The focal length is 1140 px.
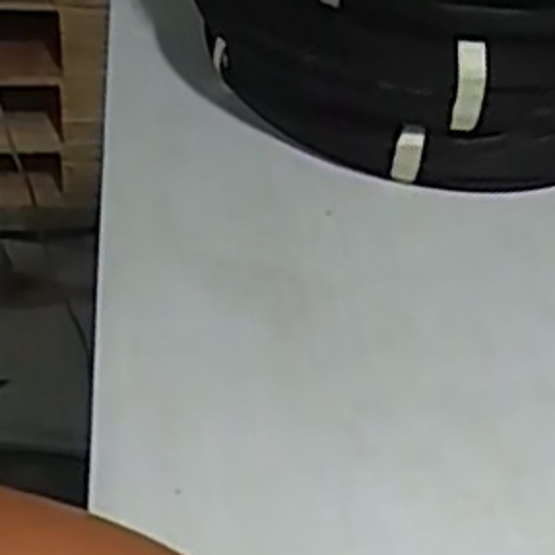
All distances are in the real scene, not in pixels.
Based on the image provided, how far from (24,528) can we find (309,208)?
10.46 inches

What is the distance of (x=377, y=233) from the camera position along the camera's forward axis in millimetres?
586

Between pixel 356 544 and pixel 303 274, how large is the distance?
15.5cm

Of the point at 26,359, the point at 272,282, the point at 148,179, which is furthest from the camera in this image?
the point at 26,359

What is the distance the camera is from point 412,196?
24.21 inches

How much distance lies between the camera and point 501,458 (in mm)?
492

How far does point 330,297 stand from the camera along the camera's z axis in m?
0.55

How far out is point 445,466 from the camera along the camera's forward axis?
482 millimetres

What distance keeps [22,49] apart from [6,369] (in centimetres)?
44.8

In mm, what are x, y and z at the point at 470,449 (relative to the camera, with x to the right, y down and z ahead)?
(84, 75, 493)

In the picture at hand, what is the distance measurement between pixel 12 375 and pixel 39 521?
103.3cm

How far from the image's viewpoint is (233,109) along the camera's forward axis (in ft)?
2.17

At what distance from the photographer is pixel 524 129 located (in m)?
0.59

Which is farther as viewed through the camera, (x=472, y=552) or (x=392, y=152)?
(x=392, y=152)

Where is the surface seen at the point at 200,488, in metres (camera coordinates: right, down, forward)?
(-0.030, 0.084, 0.459)

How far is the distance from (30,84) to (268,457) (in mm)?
1202

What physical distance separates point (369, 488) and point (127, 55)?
0.35 metres

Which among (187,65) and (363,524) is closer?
(363,524)

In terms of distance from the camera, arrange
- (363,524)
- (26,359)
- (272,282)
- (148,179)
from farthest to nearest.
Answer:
(26,359) > (148,179) > (272,282) > (363,524)

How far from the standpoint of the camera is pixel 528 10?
1.786 ft

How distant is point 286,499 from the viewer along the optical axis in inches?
17.85

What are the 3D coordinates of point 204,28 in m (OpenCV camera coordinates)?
(-0.042, -0.144, 0.657)

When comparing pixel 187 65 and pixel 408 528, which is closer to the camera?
pixel 408 528
